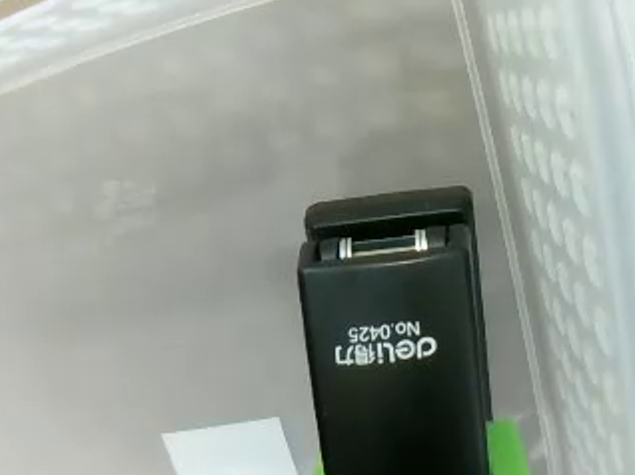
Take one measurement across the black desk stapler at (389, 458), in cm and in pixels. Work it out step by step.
Real span ~ 2.8 cm
Edges: (321, 465), (488, 450)
Span in pixels = sqrt((488 - 321)**2 + (465 - 450)**2) = 168 px
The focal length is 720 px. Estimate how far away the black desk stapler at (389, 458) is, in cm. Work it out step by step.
Depth = focal length * real span / span in pixels = 720 * 2.8 / 168 = 12.0 cm
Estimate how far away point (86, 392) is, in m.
0.193
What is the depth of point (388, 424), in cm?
11.4
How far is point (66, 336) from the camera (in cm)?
18.7
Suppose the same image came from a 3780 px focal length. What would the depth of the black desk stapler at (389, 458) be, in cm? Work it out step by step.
Depth = focal length * real span / span in pixels = 3780 * 2.8 / 168 = 63.0 cm
